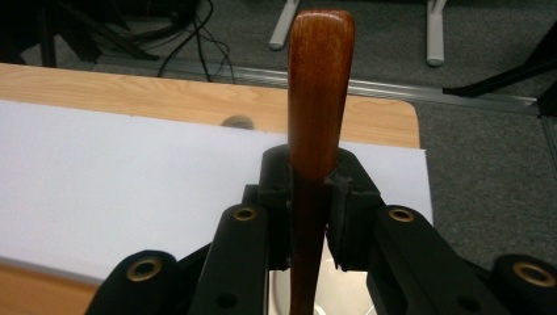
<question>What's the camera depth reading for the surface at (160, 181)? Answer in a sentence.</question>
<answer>The depth of the surface at (160, 181) is 35.4 cm.</answer>
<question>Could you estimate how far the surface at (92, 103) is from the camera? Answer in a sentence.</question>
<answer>In camera coordinates, the surface at (92, 103) has a depth of 46.7 cm.</answer>
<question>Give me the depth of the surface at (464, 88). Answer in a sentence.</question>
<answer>The distance from the camera to the surface at (464, 88) comes out to 119.7 cm.</answer>
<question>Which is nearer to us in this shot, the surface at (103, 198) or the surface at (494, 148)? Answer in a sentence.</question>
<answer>When the surface at (103, 198) and the surface at (494, 148) are compared by distance to the camera, the closer is the surface at (103, 198).</answer>
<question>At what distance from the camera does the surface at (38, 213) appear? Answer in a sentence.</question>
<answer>The image puts the surface at (38, 213) at a depth of 34.3 cm.</answer>
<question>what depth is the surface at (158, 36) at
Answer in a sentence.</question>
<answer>The z-distance from the camera to the surface at (158, 36) is 151.9 cm.</answer>
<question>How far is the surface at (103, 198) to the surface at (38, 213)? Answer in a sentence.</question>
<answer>Taking depth into account, the surface at (103, 198) and the surface at (38, 213) are 7.8 cm apart.</answer>
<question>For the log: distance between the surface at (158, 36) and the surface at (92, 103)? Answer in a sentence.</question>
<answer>The Euclidean distance from the surface at (158, 36) to the surface at (92, 103) measures 123.6 cm.</answer>
